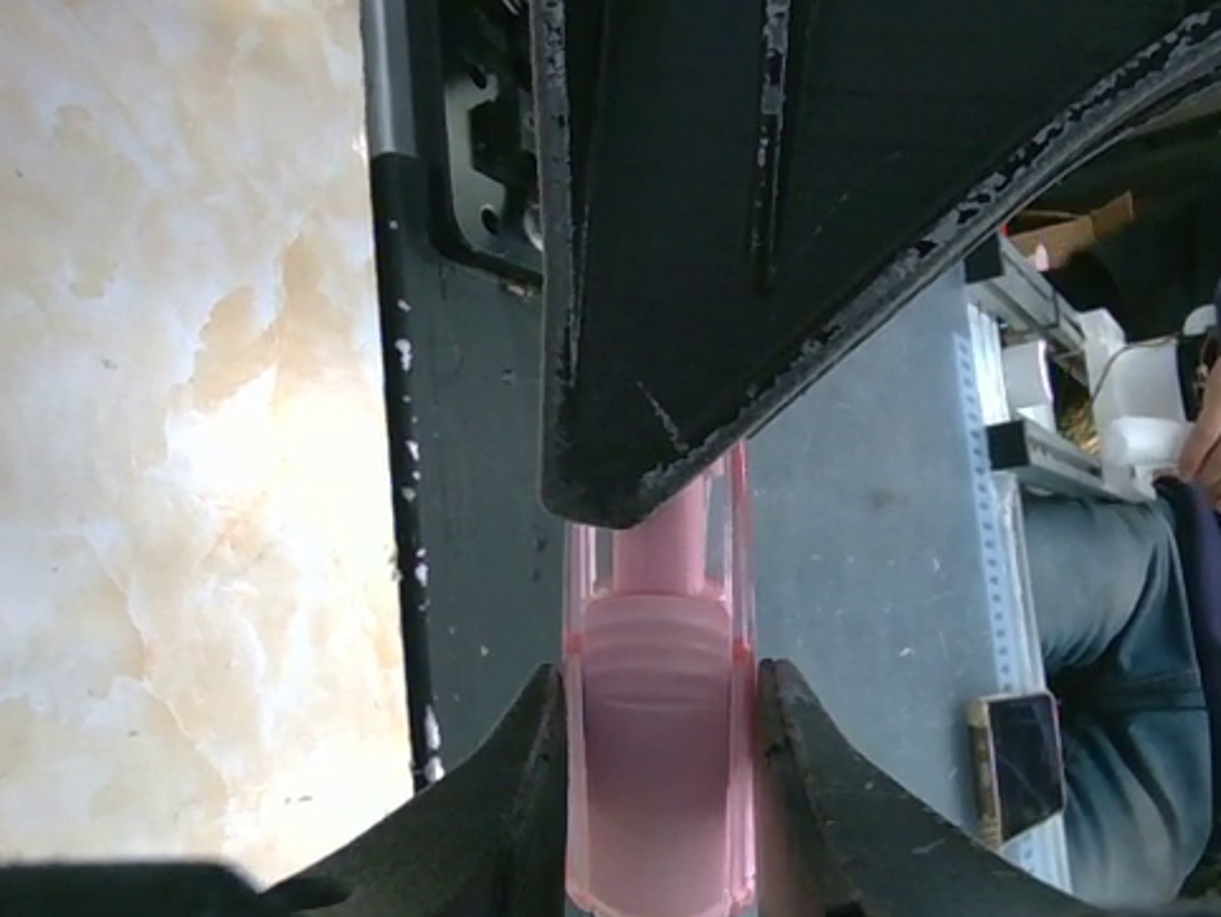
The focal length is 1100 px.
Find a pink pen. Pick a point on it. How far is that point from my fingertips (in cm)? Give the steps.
Where the fingertips would meet: pixel (671, 687), depth ~ 14.9 cm
Pink pen: pixel (657, 581), depth ~ 13.5 cm
Forward = object depth - fingertip depth = 13.5 - 14.9 = -1.4 cm
Right of the fingertips ~ -0.2 cm
Down from the fingertips ~ -1.5 cm
Distance = sqrt(forward**2 + right**2 + down**2) = sqrt((-1.4)**2 + (-0.2)**2 + (-1.5)**2) = 2.1 cm
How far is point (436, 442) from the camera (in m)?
0.269
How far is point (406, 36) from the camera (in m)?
0.280
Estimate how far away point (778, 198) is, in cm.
10.9
